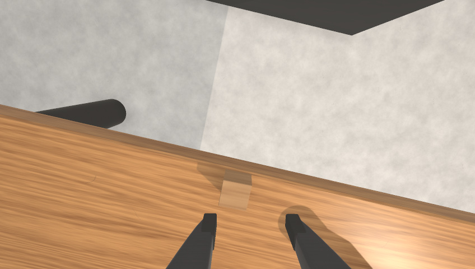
Is the cube or the surface at (18, 194) nearer my end effector?
The cube
In end-effector terms, how much left/right and up/down until the tool tip points at the surface at (164, 181)?
Left 7.6 centimeters, then up 0.4 centimeters
Gripper-to-surface at (232, 235) alignment offset, please.
Left 1.4 centimeters, then down 5.1 centimeters
